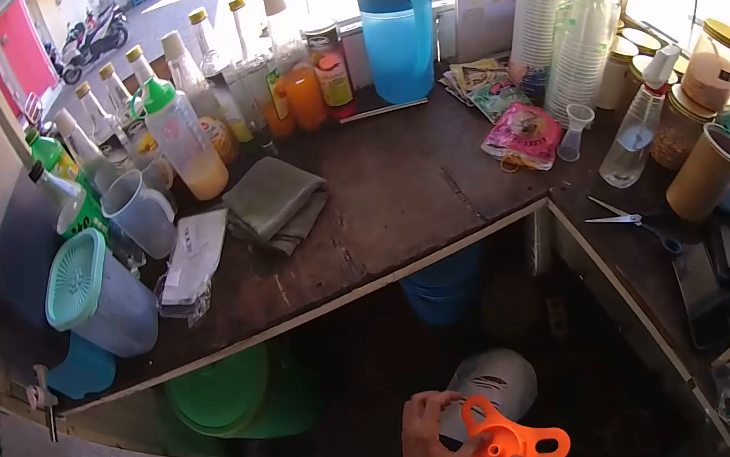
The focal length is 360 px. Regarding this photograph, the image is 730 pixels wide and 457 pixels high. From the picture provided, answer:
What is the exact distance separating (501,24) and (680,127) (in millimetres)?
423

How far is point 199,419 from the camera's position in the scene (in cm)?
76.2

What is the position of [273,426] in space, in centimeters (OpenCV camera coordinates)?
(-28.9, 55.6, 88.3)

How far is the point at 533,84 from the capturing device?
540 mm

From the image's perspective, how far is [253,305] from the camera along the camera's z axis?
1.517 ft

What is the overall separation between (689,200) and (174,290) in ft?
2.557

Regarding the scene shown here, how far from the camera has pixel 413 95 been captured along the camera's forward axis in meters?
0.610

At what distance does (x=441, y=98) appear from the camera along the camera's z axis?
24.03 inches

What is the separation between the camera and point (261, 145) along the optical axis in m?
0.631

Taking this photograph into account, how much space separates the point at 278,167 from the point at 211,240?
0.532ft

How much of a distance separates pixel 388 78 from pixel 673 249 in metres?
0.545

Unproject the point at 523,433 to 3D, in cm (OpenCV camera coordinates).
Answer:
(17.4, 25.1, 34.4)

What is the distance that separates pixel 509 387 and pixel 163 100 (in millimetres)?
679

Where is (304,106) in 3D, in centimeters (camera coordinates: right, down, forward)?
(-11.7, -21.7, 61.7)

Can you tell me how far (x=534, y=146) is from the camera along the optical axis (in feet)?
1.599

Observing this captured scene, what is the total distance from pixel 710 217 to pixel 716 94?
0.194 m

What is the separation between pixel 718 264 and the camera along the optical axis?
0.304 metres

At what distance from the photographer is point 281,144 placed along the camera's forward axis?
2.134ft
